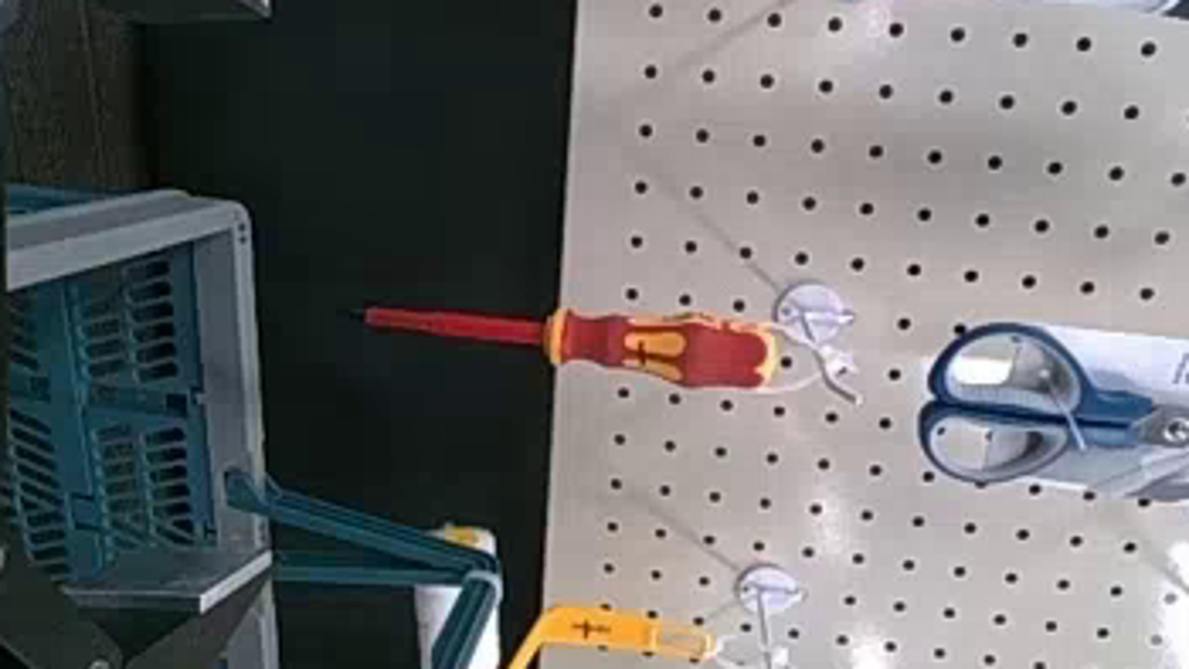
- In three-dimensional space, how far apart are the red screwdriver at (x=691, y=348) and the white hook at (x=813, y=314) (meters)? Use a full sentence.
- The segment joining the red screwdriver at (x=691, y=348) and the white hook at (x=813, y=314) has a length of 0.102 m.
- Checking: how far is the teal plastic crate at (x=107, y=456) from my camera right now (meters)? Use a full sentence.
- The distance from the camera to the teal plastic crate at (x=107, y=456) is 0.325 m.
